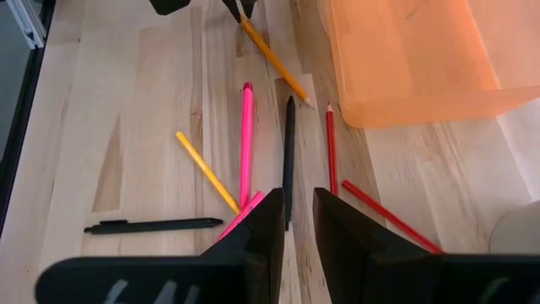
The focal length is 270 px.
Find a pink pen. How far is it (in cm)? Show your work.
Pixel: (248, 88)
Edge pixels: (244, 206), (248, 82)
Apparent span = √((248 − 244)² + (206 − 82)²) = 124 px
Real span ≈ 13.9 cm
Distance from the camera = focal length × real span / apparent span = 270 × 13.9 / 124 = 30.3 cm
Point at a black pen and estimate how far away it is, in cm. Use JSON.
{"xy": [110, 227], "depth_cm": 28.2}
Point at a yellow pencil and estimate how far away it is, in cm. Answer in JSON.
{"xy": [186, 143], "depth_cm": 30.5}
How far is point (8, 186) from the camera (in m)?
0.315
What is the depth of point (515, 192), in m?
0.258
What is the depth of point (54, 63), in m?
0.375
